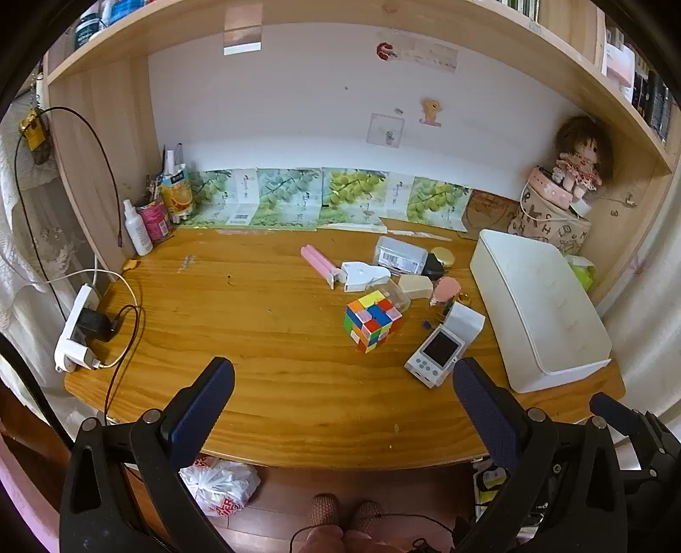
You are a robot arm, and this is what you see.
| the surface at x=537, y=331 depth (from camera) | 40 cm |
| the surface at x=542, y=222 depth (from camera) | 46 cm |
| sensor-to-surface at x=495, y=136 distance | 45 cm |
